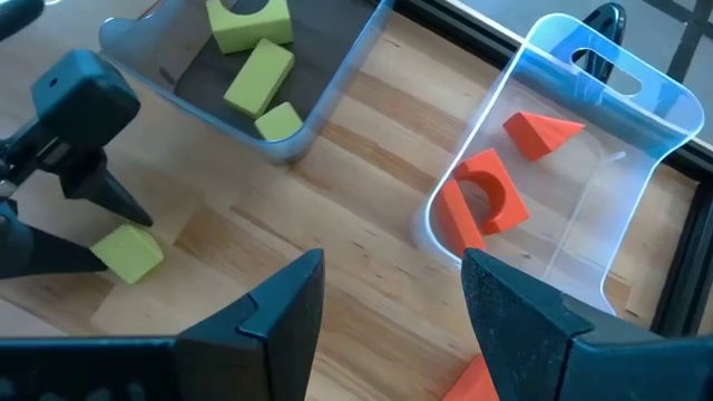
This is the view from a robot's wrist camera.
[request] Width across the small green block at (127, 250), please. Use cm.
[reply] 3.4 centimeters
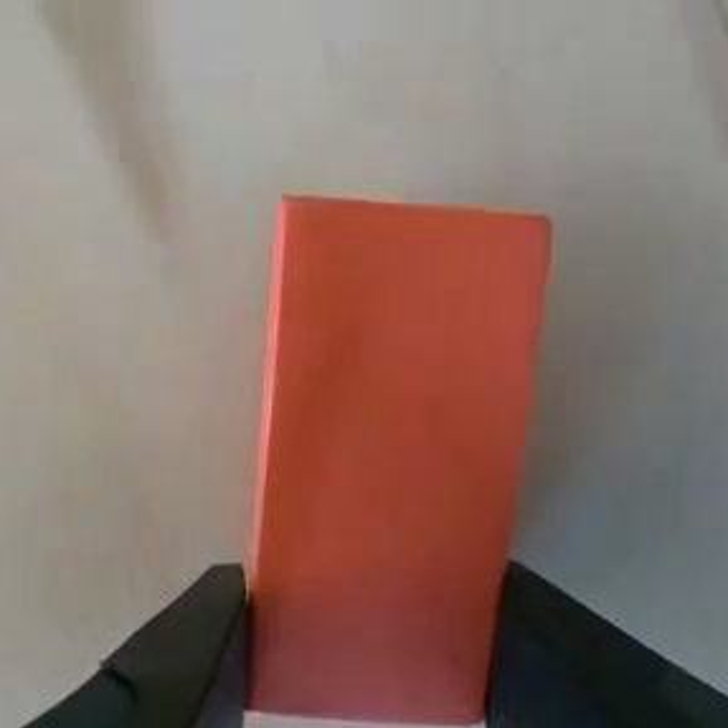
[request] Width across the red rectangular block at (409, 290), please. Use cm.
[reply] 2.8 centimeters
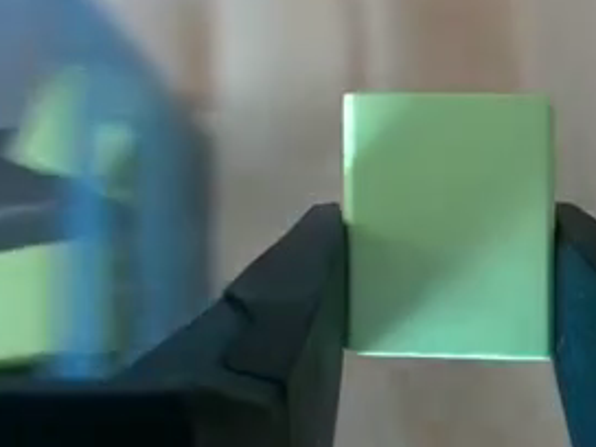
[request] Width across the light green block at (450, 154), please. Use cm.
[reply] 2.8 centimeters
